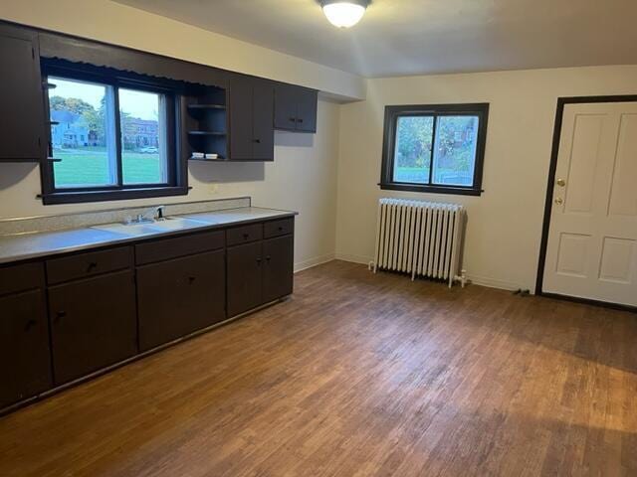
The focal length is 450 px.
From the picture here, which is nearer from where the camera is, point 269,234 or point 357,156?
point 269,234

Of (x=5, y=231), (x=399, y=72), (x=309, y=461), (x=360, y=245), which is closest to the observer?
(x=309, y=461)

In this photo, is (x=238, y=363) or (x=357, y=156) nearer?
(x=238, y=363)

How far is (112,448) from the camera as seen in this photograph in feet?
7.11

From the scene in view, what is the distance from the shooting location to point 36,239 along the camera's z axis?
2668 millimetres

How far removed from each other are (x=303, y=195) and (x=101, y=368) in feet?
10.1

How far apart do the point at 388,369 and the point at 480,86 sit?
3.29 metres

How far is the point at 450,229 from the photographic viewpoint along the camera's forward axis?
4.94 meters

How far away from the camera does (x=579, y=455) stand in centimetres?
223

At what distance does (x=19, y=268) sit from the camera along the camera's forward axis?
2309 millimetres

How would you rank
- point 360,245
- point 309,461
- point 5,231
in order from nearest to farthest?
point 309,461
point 5,231
point 360,245

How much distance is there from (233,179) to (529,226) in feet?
10.1

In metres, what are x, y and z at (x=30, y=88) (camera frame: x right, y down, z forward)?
(-1.64, -0.85, 2.57)

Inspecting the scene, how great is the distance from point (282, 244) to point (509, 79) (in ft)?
9.47

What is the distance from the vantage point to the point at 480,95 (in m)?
4.82

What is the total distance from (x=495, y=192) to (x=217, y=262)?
3098mm

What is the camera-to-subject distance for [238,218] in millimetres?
3779

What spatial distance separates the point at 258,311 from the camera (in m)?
4.02

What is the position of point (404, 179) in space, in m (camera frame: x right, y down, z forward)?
(1.04, -0.72, 5.49)

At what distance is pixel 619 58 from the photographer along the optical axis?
153 inches

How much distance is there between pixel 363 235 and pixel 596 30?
335 cm

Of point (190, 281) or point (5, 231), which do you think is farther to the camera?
point (190, 281)

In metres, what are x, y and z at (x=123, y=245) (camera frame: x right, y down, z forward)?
(-1.21, 0.05, 2.81)
